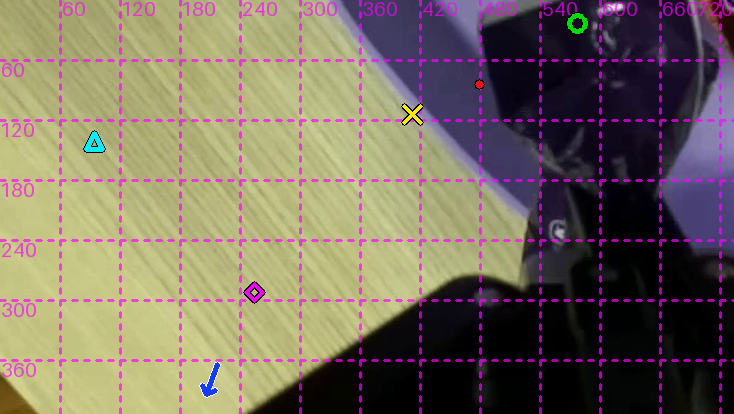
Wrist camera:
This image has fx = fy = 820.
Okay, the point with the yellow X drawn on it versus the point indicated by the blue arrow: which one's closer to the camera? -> point with the yellow X drawn on it
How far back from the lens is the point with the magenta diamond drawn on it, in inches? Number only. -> 12.7
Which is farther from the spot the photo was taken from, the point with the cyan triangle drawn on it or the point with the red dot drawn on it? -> point with the cyan triangle drawn on it
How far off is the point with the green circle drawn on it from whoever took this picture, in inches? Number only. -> 5.3
